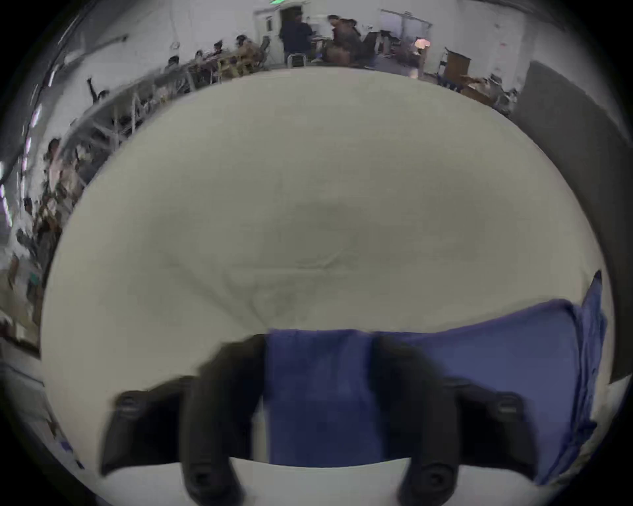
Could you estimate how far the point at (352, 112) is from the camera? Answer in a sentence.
In camera coordinates, the point at (352, 112) has a depth of 25.7 cm.
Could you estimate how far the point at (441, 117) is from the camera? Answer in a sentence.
In camera coordinates, the point at (441, 117) has a depth of 26.9 cm.
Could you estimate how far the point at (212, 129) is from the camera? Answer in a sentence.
In camera coordinates, the point at (212, 129) has a depth of 26.2 cm.
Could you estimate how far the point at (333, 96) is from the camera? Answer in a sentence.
In camera coordinates, the point at (333, 96) has a depth of 29.4 cm.
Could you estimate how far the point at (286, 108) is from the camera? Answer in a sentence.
In camera coordinates, the point at (286, 108) has a depth of 27.3 cm.
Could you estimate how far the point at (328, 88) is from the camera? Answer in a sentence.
In camera coordinates, the point at (328, 88) has a depth of 31.6 cm.
